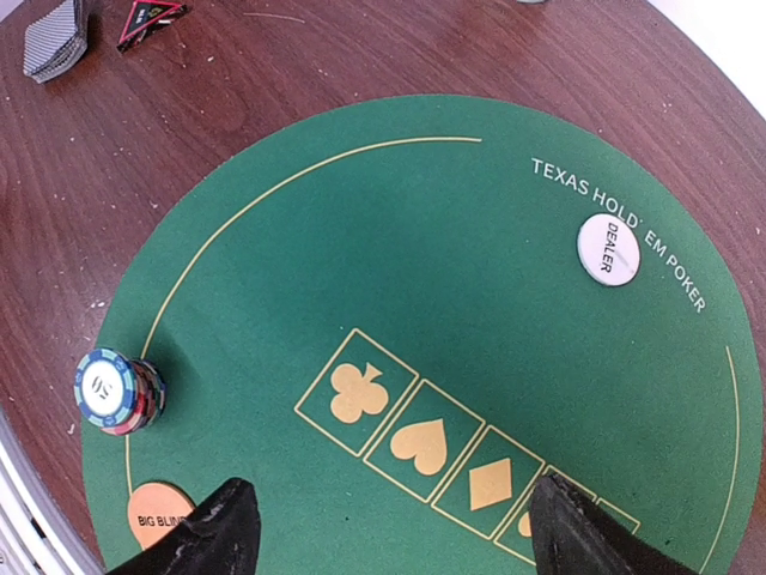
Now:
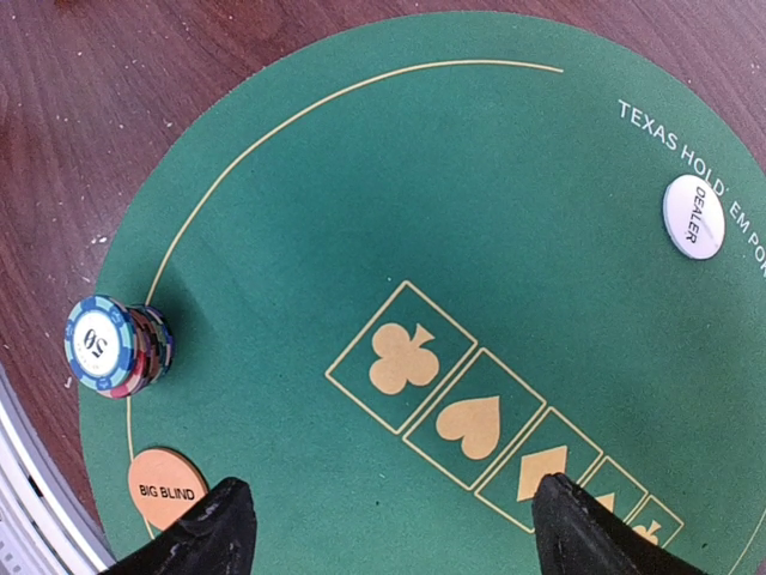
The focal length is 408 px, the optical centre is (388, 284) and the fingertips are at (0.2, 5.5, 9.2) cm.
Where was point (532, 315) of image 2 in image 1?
[465, 348]
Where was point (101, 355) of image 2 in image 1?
[107, 397]
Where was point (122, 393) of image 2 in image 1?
[124, 430]
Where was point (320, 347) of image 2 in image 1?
[288, 387]
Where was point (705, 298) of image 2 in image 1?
[626, 319]
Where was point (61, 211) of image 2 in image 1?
[62, 279]
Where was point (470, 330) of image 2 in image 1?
[412, 365]
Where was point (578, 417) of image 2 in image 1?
[516, 432]
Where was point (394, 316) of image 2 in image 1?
[347, 358]
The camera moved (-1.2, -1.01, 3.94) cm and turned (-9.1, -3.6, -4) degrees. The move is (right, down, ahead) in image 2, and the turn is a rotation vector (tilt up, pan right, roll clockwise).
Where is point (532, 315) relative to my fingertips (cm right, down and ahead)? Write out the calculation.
Match in image 1: (465, 348)
Lens distortion: too large to triangulate
Estimated depth ≈ 17.7 cm
Right of the camera ≈ 6.6 cm
Down from the camera ≈ 1.4 cm
From the fingertips = (right, down, depth) - fingertips = (6.6, 1.4, 17.7) - (0.2, 5.5, 9.2) = (6.4, -4.1, 8.5) cm
Between the fingers? no
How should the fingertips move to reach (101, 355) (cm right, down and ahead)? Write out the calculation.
Match in image 1: (107, 397)
Lens distortion: too large to triangulate
Estimated depth ≈ 13.8 cm
Right of the camera ≈ -11.9 cm
Down from the camera ≈ 2.9 cm
From the fingertips = (right, down, depth) - fingertips = (-11.9, 2.9, 13.8) - (0.2, 5.5, 9.2) = (-12.1, -2.6, 4.6) cm
Between the fingers? no
